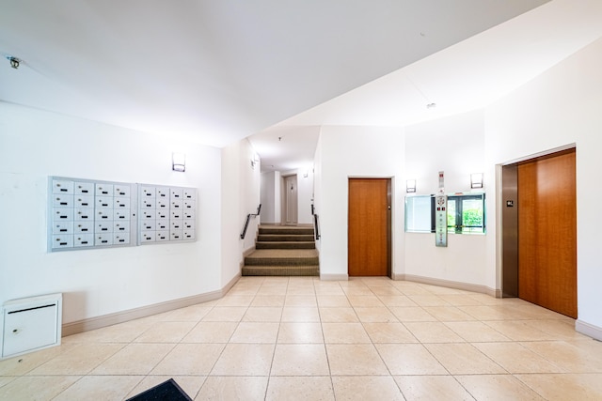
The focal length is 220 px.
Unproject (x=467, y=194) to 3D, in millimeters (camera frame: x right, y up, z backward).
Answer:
(3062, 104, -4117)

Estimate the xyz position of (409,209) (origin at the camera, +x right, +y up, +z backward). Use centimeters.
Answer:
(228, -20, -468)

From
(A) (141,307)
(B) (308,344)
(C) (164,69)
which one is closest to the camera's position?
(C) (164,69)

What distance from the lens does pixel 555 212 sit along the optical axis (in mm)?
3221

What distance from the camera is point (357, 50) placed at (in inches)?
59.5

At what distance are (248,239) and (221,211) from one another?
2128 millimetres

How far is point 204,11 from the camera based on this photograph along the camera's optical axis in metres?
1.26

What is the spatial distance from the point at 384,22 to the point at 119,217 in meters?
3.50

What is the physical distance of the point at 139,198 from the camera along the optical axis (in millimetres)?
3064

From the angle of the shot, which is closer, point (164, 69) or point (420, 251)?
point (164, 69)

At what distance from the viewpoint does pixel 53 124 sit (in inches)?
99.4

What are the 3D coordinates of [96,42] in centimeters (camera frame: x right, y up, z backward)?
(-135, 104, -147)

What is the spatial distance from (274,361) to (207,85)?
261 cm

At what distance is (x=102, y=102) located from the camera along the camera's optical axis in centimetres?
230

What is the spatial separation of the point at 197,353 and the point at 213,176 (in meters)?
2.49

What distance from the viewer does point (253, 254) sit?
5738 mm

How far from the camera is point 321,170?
4852 millimetres

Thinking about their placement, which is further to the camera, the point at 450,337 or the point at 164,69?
the point at 450,337

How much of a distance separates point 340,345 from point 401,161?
378cm

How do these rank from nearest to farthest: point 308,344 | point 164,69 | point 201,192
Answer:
point 164,69
point 308,344
point 201,192

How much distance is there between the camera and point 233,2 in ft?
3.97

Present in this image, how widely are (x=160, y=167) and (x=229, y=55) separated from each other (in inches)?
91.4
